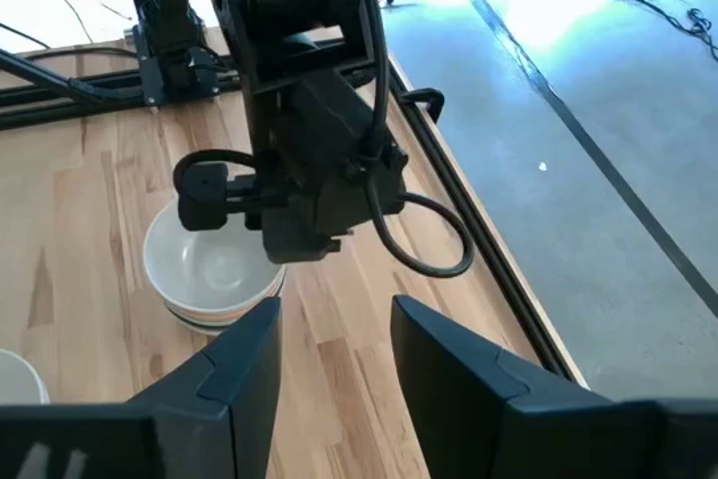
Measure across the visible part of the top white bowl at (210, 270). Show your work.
Real span ≈ 14.8 cm
Edge pixels: (144, 248), (279, 275)
Span in pixels = √((279 - 144)² + (275 - 248)²) = 138 px
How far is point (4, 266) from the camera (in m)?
0.585
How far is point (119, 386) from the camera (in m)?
0.519
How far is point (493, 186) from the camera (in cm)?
179.2
